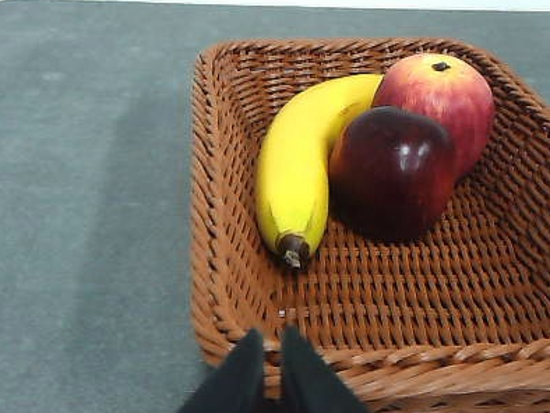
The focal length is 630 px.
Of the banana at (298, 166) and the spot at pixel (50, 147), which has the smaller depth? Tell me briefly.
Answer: The banana at (298, 166).
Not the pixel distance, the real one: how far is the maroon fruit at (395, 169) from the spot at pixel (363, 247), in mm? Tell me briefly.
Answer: 48 mm or so.
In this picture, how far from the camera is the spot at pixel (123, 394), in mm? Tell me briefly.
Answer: Maybe 255 mm.
